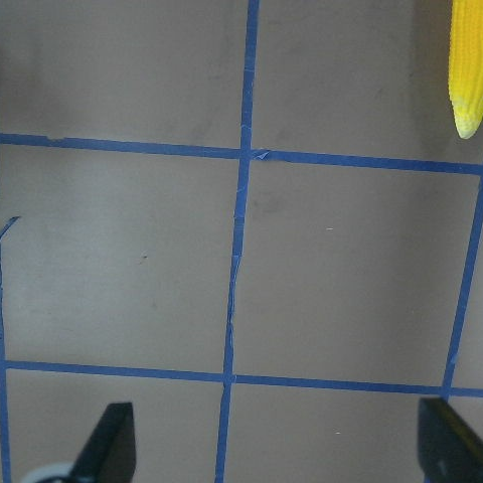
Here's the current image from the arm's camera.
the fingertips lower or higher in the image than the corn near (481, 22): lower
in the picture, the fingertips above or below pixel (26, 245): below
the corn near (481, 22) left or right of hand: right
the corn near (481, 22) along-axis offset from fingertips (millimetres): 243
